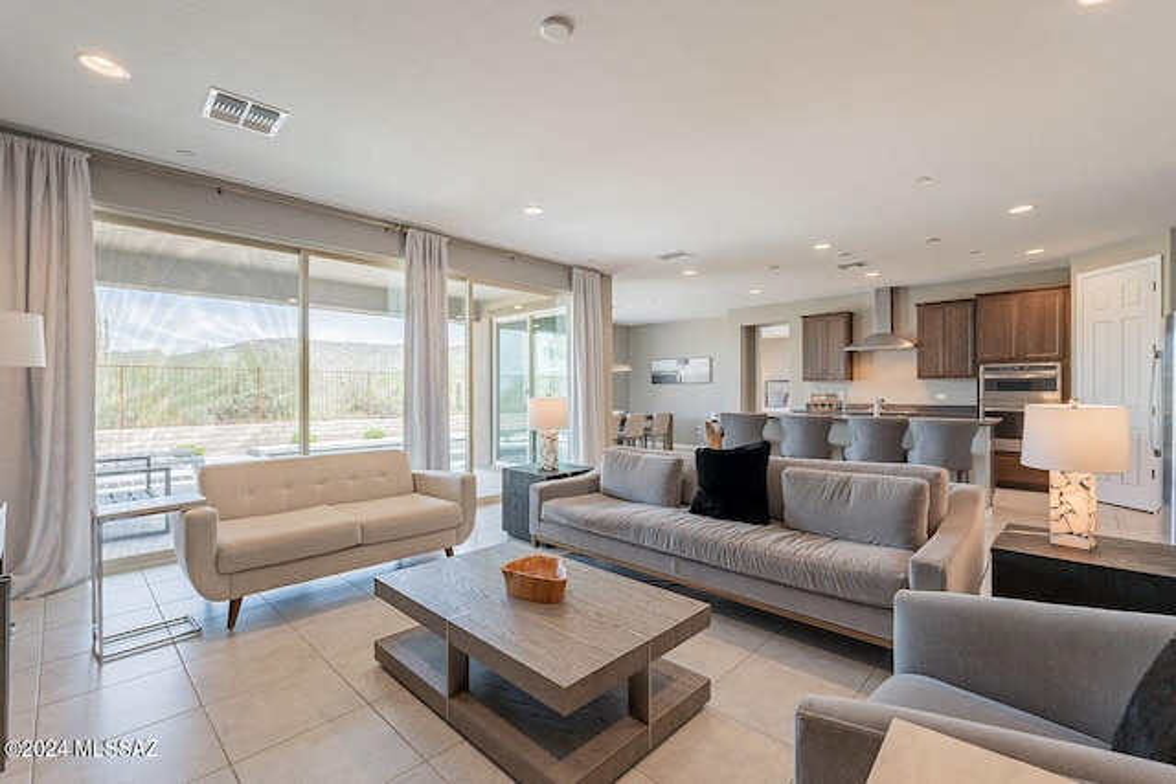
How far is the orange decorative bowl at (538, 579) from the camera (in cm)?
216.2
